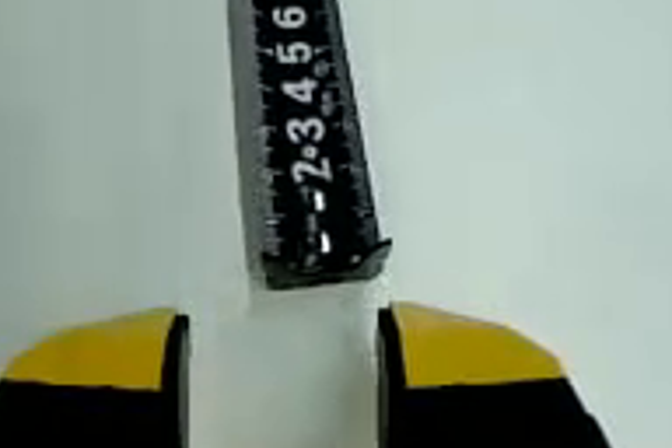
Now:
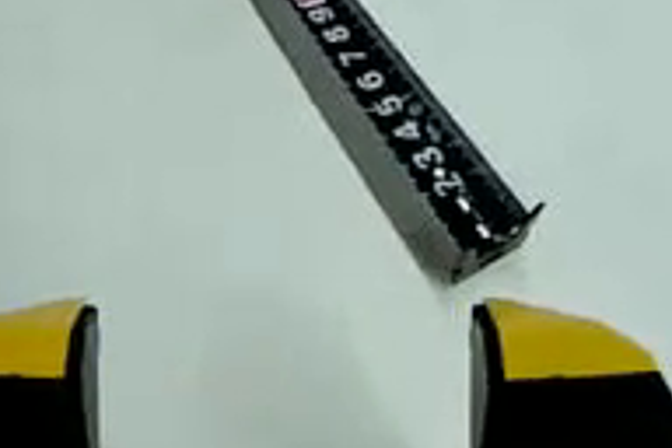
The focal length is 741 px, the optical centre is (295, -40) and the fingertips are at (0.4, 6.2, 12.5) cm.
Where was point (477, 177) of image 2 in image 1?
[348, 175]
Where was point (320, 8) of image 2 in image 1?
out of view
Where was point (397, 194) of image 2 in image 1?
[251, 164]
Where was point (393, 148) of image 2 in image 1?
[269, 106]
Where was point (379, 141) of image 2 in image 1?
[258, 92]
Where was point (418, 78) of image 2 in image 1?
[342, 33]
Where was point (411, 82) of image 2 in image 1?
[332, 34]
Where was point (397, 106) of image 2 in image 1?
[302, 57]
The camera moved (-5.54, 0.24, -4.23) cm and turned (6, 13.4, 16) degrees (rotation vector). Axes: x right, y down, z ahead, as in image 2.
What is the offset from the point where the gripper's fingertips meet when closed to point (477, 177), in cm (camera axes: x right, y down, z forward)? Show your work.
Same point in image 1: (348, 175)
Lens distortion: large, but it mostly cancels out here
Without the rotation = (348, 175) rotated by (-6, -13.4, -16) degrees = (246, 262)
Parallax in x = 246 - 477 = -231 px
Pixels from centre = 246 - 295 = -49 px
Depth = (focal length * move right - pixels from centre * move ahead) / parallax = (741 * (-5.54) - (-49) * (-4.23)) / (-231) = (-4105.14 - 207.27) / (-231) = -4312.41 / (-231) = 18.7 cm
Right of the camera ~ 4.8 cm
Down from the camera ~ 5.8 cm
From the fingertips = (right, down, depth) - fingertips = (4.8, 5.8, 18.7) - (0.4, 6.2, 12.5) = (4.4, -0.4, 6.2) cm
Between the fingers? no
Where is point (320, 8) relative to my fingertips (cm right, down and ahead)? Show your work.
Same point in image 1: out of view, so can't triangulate
Depth by eye ~ 22.8 cm
Right of the camera = (x - centre x) * depth / focal length = (320 - 295) * 22.8 / 741 = 0.8 cm
Down from the camera = (y - centre y) * depth / focal length = (8 - (-40)) * 22.8 / 741 = 1.5 cm
From the fingertips = (right, down, depth) - fingertips = (0.8, 1.5, 22.8) - (0.4, 6.2, 12.5) = (0.4, -4.7, 10.3) cm
Between the fingers? no
